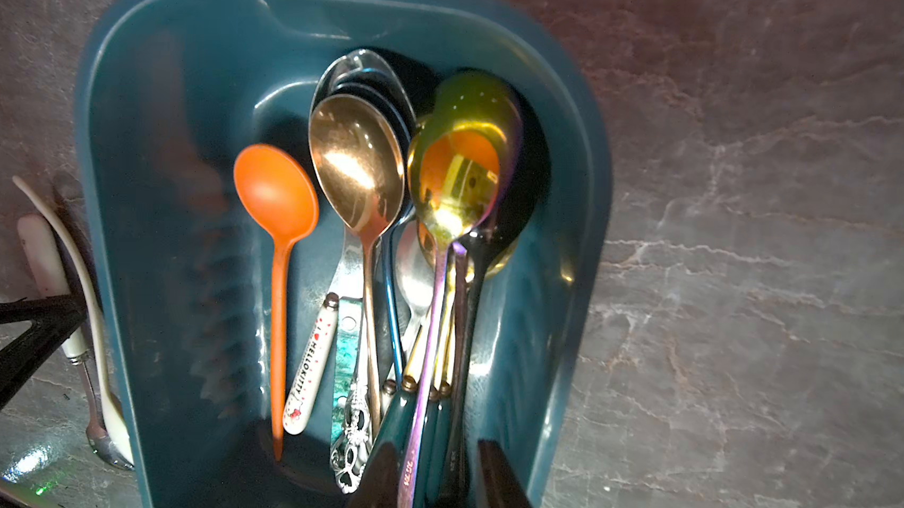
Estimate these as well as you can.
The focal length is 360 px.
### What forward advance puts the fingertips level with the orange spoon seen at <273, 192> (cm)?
About 9.1 cm along the axis.

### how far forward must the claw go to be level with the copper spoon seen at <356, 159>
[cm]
The copper spoon seen at <356, 159>: 7.5 cm.

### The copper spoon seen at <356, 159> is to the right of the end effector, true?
No.

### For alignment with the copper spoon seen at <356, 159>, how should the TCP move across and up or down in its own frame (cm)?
You'd move 3.1 cm left and 5.9 cm up.

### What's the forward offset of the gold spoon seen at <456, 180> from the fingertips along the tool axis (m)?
Something like 0.060 m.

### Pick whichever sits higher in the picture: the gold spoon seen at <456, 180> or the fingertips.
The gold spoon seen at <456, 180> is higher in the picture.

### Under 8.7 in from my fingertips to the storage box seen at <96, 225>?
Yes.

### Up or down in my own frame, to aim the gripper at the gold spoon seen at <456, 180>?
In the gripper's frame, the vertical direction toward the gold spoon seen at <456, 180> is up.

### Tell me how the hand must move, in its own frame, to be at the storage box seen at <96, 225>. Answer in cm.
Go 11.6 cm left, 4.3 cm up and 5.0 cm forward.

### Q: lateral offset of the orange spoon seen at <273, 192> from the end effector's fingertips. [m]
That's 0.073 m left.

